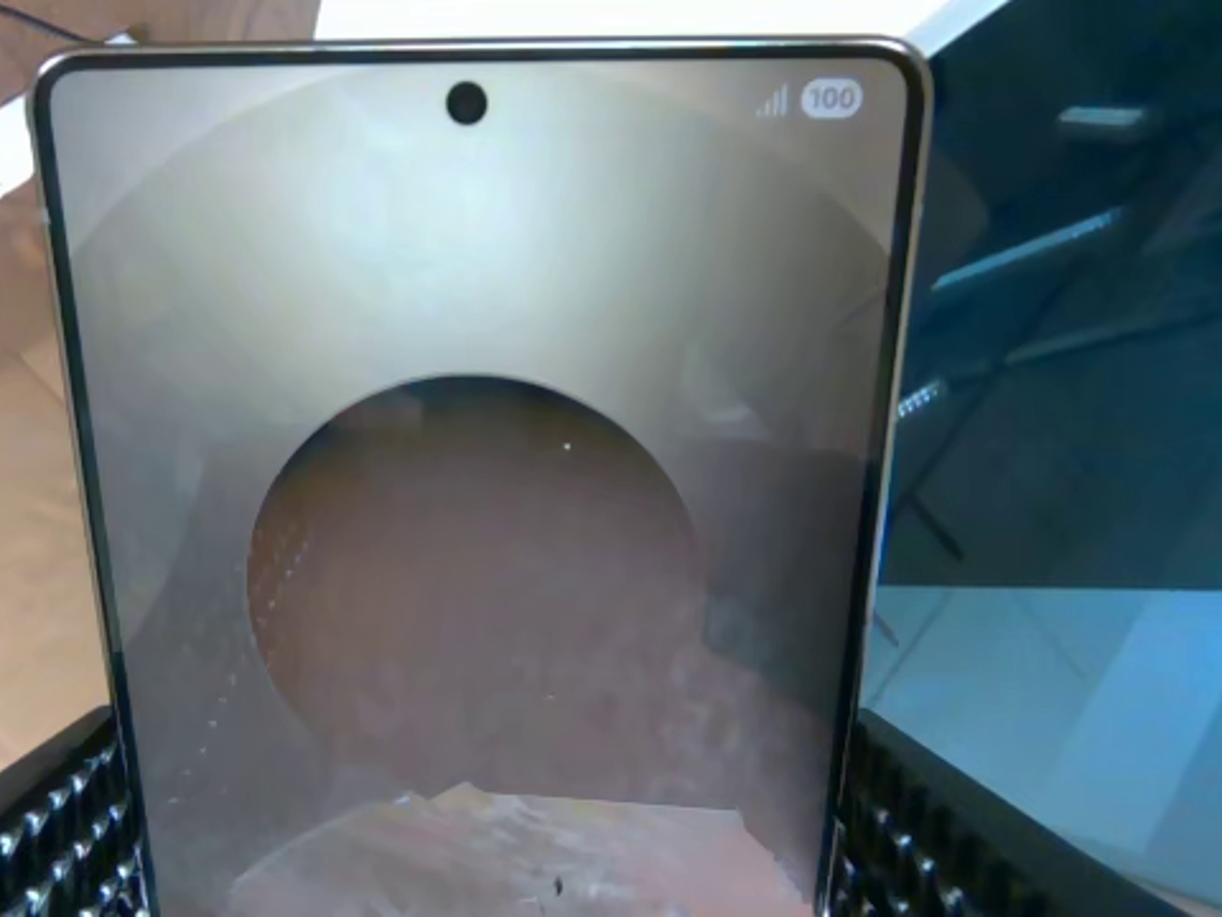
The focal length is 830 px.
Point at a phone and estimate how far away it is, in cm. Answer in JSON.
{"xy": [482, 281], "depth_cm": 7.4}
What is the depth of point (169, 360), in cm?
7.7
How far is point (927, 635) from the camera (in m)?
2.12
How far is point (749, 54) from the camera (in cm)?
6.7
